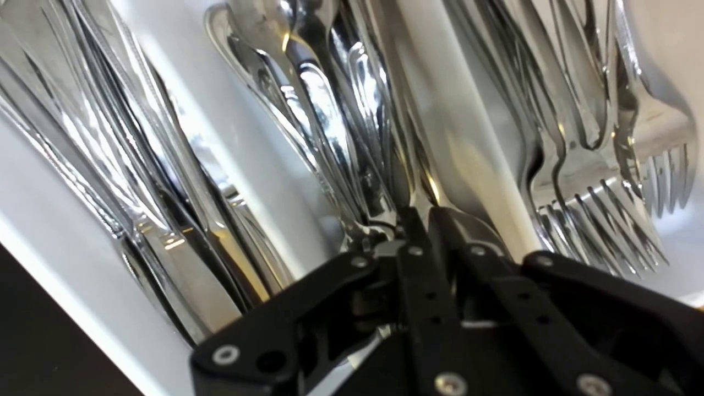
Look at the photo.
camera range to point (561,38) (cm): 17
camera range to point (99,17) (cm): 16
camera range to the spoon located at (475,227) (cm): 18
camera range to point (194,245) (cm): 20
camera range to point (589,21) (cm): 17
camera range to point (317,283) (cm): 11
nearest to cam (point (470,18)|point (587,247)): point (470,18)
